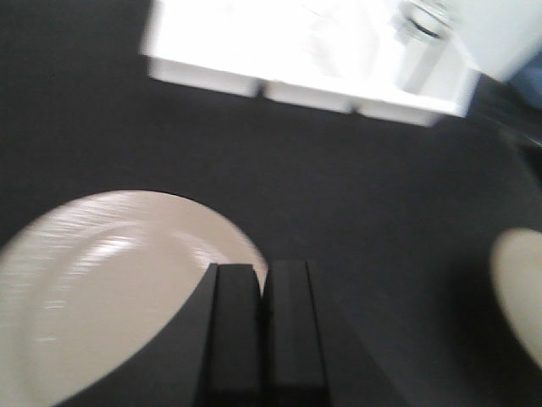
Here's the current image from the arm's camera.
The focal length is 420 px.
Prompt: Point [103, 328] is how far from the camera? (Unit: centimetres) Reply in plain English.
Response: The distance between the lens and point [103, 328] is 32.3 cm.

Prompt: Range to point [169, 80]? (Unit: centimetres) Reply in plain English.
Response: The range from the camera to point [169, 80] is 52.9 cm.

Prompt: How much distance separates the camera from point [408, 103]? (Unit: centimetres) Reply in plain English.
Response: The distance from the camera to point [408, 103] is 62.4 cm.

Prompt: distance camera point [383, 324]
(Unit: centimetres) Reply in plain English.
Response: Along the camera's viewing axis, point [383, 324] is 45.0 cm out.

Prompt: Could you figure out which of point [519, 131] and point [308, 284] is farther away? Reply in plain English.
Response: Of the two, point [519, 131] and point [308, 284], the farther is point [519, 131].

Prompt: Estimate the distance between the camera and point [445, 54]. (Unit: centimetres) Reply in plain English.
Response: In camera coordinates, point [445, 54] has a depth of 66.6 cm.

